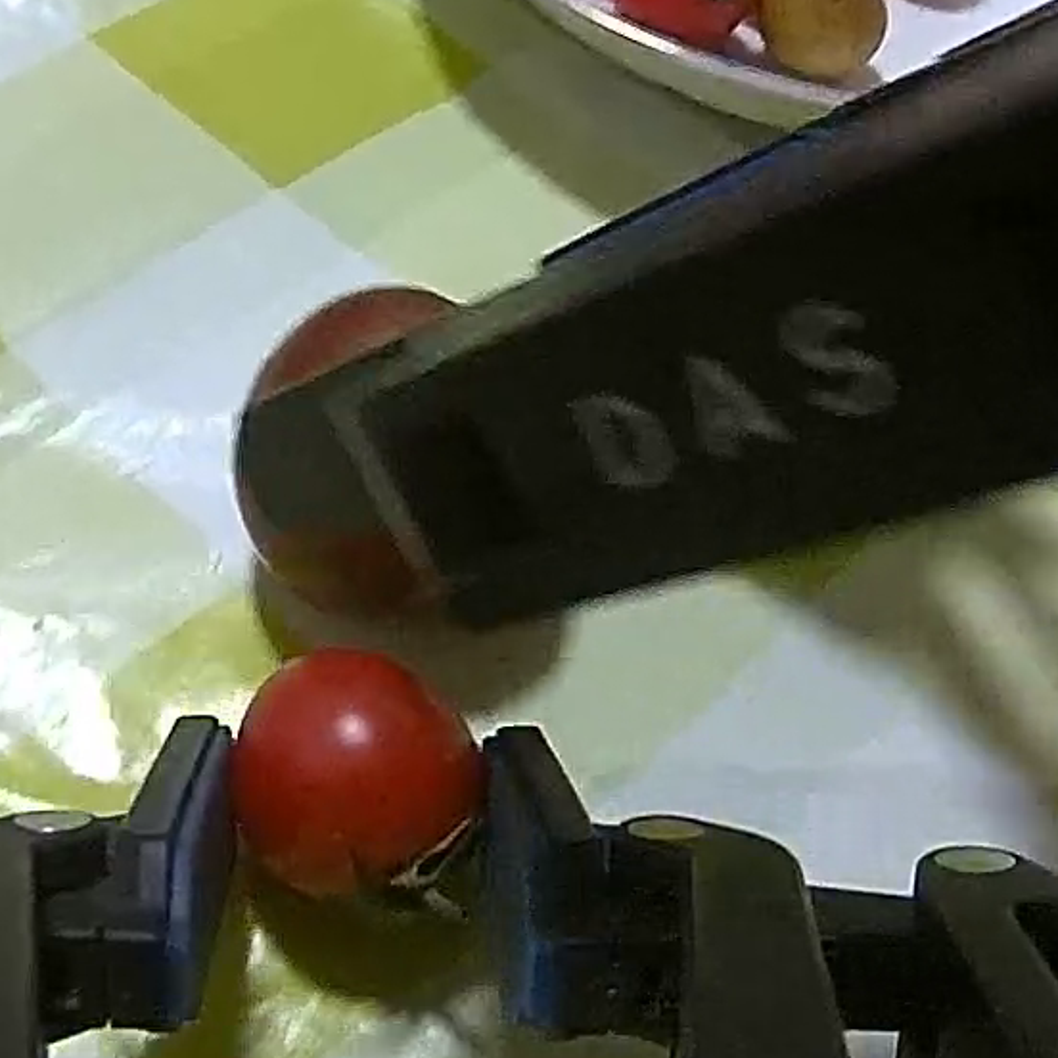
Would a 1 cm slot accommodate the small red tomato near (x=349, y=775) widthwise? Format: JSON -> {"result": false}
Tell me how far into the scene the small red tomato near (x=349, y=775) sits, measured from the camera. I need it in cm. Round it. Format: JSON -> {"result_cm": 14}
